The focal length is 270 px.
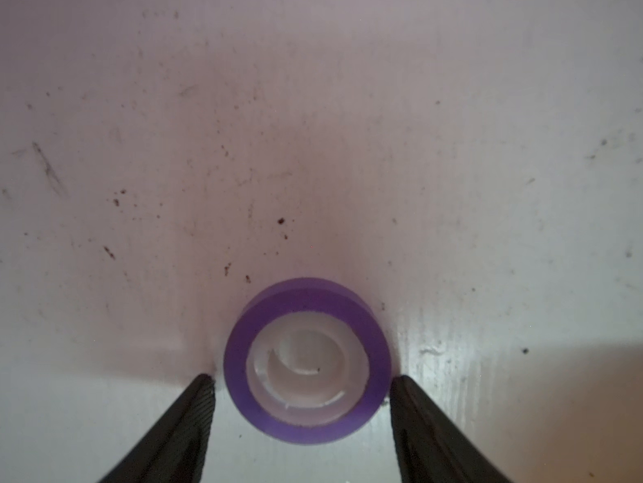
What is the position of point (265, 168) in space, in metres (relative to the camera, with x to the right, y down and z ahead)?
(-0.017, -0.021, 0.082)

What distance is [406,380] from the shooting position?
93mm

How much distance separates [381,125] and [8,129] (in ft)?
0.37

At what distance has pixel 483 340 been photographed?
98 millimetres

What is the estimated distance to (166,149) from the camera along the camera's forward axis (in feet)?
0.26

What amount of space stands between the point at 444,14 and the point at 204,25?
0.07 meters

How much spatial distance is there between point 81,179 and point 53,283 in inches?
1.42

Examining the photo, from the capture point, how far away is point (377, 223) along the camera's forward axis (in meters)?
0.09

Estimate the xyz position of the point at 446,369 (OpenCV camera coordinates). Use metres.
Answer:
(0.043, 0.041, 0.100)

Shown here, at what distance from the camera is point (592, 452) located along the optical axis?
0.362 ft

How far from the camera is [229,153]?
3.18 inches

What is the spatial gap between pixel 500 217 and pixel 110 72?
123 mm

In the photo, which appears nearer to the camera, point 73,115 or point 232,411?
point 73,115

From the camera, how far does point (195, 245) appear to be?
0.283ft

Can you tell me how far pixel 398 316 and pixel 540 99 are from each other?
71 mm

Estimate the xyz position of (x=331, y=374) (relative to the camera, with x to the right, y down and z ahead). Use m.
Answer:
(0.003, 0.044, 0.099)

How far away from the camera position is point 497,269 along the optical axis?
9.3 centimetres

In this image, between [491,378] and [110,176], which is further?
[491,378]

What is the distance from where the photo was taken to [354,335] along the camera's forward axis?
9.2 cm

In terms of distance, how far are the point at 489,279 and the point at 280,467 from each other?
0.10m

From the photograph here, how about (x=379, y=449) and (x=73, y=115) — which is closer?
(x=73, y=115)
